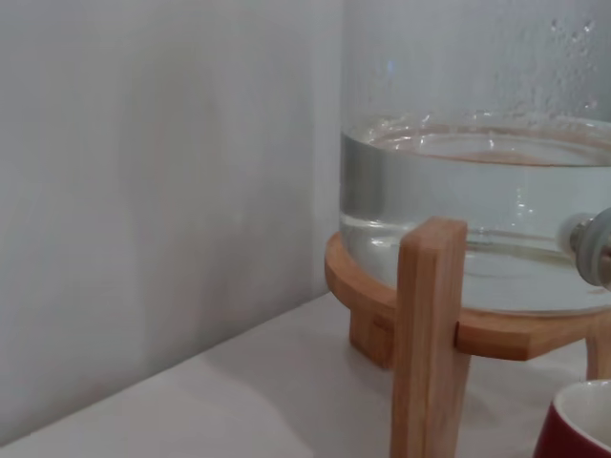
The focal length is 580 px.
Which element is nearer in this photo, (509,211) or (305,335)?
(509,211)

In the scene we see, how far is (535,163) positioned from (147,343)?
0.26m

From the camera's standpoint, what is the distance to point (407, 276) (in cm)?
20.0

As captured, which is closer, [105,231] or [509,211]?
[509,211]

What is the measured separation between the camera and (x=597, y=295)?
0.23 meters

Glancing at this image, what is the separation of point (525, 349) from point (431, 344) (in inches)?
1.56

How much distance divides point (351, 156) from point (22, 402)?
0.23 m

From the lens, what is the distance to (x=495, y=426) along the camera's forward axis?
0.33m

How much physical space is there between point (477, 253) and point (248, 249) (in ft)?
0.68

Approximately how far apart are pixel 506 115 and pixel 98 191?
0.699 ft

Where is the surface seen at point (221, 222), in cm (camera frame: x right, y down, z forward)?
(-5.2, -0.6, 38.9)

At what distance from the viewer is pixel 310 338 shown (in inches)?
16.13

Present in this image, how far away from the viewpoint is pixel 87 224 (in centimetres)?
32.2

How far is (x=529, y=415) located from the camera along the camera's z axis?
336mm

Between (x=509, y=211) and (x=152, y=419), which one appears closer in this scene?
(x=509, y=211)

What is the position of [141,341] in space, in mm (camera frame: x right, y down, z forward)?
(-99, 69, 368)

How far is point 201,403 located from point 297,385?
2.30 inches

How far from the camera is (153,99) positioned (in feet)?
1.08

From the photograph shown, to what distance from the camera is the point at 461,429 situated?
32.2 cm

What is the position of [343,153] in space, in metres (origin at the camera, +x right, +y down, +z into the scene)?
(0.021, -0.037, 0.273)

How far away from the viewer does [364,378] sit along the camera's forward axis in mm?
366
